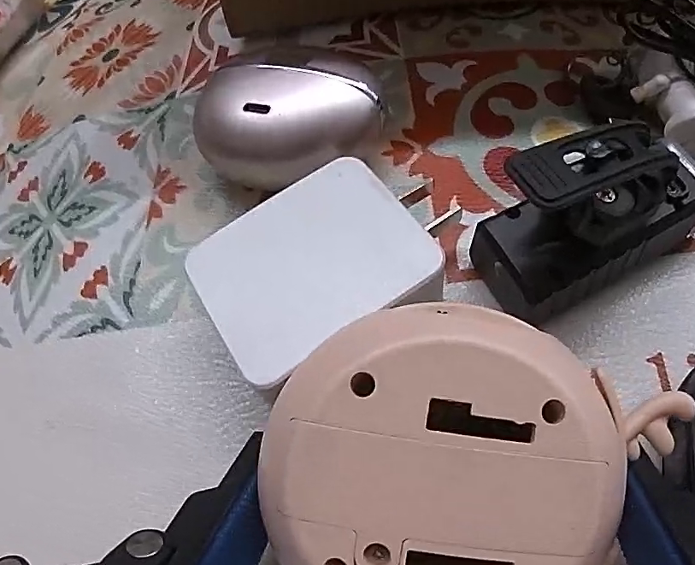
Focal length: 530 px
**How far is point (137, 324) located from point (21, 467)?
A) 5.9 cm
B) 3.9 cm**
A

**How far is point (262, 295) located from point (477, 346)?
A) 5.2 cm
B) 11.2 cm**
A

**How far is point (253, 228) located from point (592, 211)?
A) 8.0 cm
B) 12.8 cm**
A

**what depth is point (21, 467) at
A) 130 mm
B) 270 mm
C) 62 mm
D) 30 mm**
A

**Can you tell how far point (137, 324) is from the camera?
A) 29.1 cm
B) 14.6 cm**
B

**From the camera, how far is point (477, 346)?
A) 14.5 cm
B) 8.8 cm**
B

